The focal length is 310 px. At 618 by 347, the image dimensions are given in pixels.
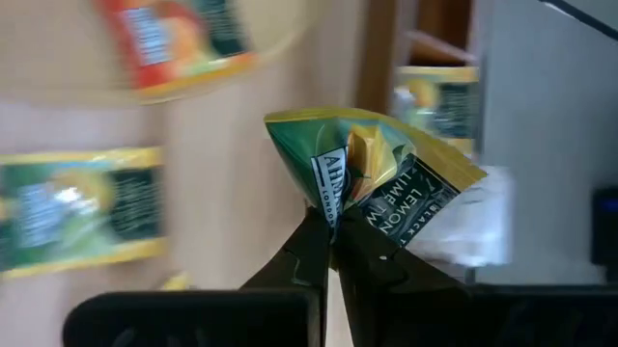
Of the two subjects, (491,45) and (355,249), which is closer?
(355,249)

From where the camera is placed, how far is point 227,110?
0.212m

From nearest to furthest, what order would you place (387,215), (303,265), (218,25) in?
(303,265) < (387,215) < (218,25)

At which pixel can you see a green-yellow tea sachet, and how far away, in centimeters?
[376, 178], 10.3 centimeters

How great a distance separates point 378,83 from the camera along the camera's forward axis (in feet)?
0.822

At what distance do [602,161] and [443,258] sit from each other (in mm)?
2424

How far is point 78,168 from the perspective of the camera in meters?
0.176

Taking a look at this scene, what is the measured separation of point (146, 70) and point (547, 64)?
6.948ft

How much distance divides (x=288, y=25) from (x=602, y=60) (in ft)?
8.349

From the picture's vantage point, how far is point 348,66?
0.823ft

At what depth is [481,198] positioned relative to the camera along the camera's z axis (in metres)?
0.205

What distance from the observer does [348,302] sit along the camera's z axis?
0.088 metres

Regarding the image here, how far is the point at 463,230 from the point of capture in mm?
207

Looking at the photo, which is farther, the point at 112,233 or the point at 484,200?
the point at 484,200

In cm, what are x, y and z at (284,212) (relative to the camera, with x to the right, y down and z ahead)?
(-1.7, 2.9, 22.9)

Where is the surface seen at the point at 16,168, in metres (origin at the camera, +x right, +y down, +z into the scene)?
(-0.153, -0.003, 0.165)

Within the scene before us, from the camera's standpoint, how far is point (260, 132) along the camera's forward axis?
0.726ft

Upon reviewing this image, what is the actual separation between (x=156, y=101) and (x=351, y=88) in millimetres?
144
